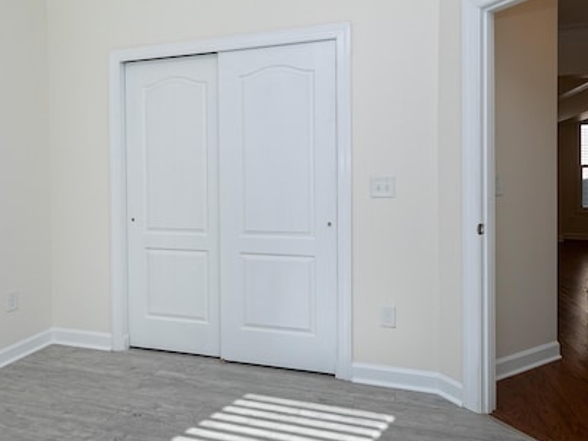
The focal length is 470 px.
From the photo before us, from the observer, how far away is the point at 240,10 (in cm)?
295

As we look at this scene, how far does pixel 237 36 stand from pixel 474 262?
1.93 metres

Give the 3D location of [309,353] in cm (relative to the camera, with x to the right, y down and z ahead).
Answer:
(9, 83, 306)

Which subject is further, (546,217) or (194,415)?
(546,217)

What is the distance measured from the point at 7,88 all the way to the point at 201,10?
141 centimetres

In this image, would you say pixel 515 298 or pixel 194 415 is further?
pixel 515 298

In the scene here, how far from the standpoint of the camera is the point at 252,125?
119 inches

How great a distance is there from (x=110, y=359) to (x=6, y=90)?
195cm

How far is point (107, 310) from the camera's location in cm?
338

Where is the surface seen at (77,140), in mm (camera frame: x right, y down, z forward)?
(-1589, -581, 3332)

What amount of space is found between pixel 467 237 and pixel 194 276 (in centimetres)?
177

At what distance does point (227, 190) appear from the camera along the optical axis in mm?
3083

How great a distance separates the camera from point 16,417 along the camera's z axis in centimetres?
239

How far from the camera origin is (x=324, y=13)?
2.82 metres

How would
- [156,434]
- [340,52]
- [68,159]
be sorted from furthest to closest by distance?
1. [68,159]
2. [340,52]
3. [156,434]

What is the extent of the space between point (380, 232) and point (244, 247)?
2.87 ft

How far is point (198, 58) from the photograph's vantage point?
3111 millimetres

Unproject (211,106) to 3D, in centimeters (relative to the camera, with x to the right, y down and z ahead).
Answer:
(-56, -77, 311)

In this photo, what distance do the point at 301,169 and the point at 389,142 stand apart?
1.82 feet

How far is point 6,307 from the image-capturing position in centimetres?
308

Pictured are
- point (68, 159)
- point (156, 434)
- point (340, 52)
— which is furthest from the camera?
point (68, 159)

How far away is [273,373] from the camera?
305 centimetres

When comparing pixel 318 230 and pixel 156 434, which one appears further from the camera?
pixel 318 230
